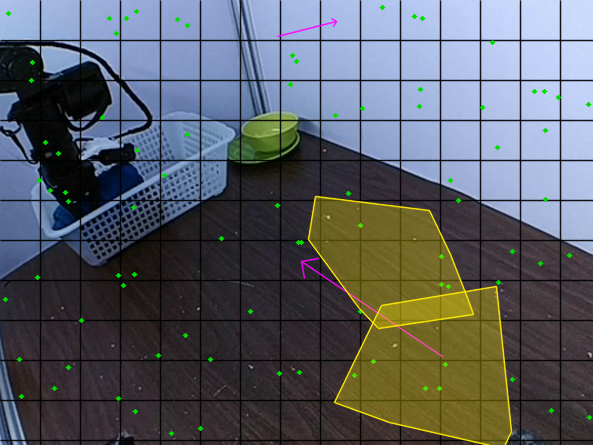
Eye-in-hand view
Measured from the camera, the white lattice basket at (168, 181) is 63.9 cm away.
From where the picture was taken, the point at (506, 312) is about 43.8 cm away.
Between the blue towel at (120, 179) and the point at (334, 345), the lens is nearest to the point at (334, 345).
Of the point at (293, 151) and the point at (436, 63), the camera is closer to the point at (436, 63).
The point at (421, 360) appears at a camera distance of 41.5 cm.
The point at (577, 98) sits 40.7 cm from the camera.
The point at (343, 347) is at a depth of 44.7 cm.
